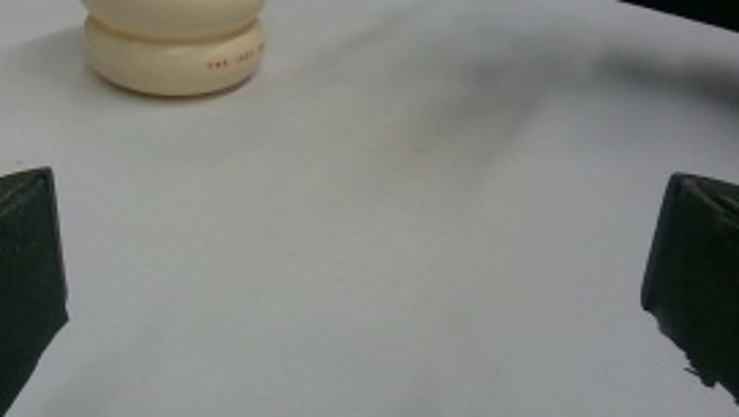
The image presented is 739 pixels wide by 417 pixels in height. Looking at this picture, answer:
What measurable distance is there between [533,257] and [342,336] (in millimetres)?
93

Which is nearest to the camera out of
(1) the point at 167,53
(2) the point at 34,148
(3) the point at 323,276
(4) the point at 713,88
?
(3) the point at 323,276

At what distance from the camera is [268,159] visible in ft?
0.91

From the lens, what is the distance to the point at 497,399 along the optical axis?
19.4 cm

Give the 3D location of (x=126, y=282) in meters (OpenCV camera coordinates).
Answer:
(-0.087, 0.026, 0.205)

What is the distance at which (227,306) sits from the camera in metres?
0.20

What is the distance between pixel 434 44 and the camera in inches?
16.68

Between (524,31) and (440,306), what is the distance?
31.4cm

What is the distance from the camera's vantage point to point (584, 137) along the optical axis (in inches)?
13.46

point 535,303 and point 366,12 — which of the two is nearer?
point 535,303

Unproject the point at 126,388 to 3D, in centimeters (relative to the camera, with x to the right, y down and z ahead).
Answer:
(-7.3, 5.4, 17.3)

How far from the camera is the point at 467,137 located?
12.73 inches

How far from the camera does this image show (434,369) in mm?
199

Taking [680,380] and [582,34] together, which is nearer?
[680,380]

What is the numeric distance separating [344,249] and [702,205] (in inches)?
6.75

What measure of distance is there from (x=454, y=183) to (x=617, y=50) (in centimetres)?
24.8

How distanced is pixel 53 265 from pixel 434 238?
0.18m

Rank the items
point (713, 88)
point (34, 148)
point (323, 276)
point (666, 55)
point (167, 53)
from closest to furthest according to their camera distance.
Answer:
point (323, 276)
point (34, 148)
point (167, 53)
point (713, 88)
point (666, 55)

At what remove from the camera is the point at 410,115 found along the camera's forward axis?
0.33 meters

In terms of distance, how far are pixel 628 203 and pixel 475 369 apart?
0.14 metres

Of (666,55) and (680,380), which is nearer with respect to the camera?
(680,380)

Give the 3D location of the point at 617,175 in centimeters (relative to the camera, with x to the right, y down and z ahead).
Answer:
(12.3, -1.7, 31.3)

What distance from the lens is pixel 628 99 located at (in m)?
0.39
